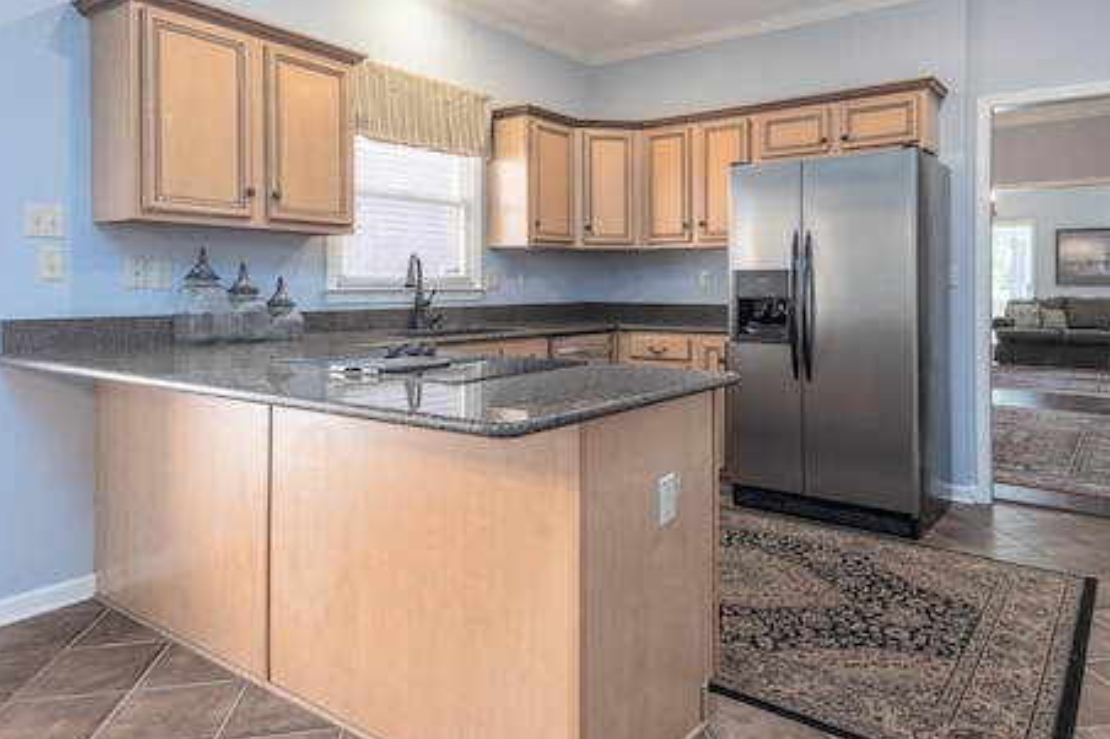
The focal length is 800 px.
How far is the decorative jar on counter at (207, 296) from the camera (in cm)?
307.8
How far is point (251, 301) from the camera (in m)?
3.156
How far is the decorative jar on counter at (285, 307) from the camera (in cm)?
330.1
